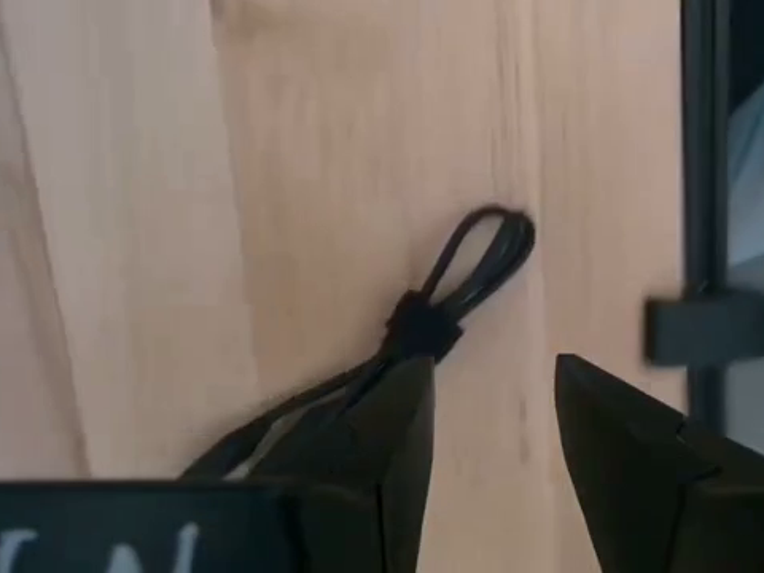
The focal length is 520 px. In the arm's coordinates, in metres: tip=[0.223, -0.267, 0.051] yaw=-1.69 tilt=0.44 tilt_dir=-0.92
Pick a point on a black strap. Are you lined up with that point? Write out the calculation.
Black strap: at (424, 328)
Going straight down, the gripper lands at: (430, 345)
Offset right in the image ~ -0.002 m
Offset up in the image ~ 0.006 m
Image right, in the arm's axes = (cos(yaw), sin(yaw)) = (cos(-1.69), sin(-1.69)) = (-0.119, -0.993)
Image up, in the arm's axes = (-sin(yaw), cos(yaw)) = (0.993, -0.119)
Move = offset right * image right + offset up * image up = -0.002 * (-0.119, -0.993) + 0.006 * (0.993, -0.119) = (0.006, 0.001) m
New position = tip + move = (0.223, -0.267) + (0.006, 0.001) = (0.229, -0.266) m
Length of the move = sqrt(0.006**2 + 0.001**2) = 0.006 m
Lined up (within 0.02 m)? 0.006 < 0.02, so yes
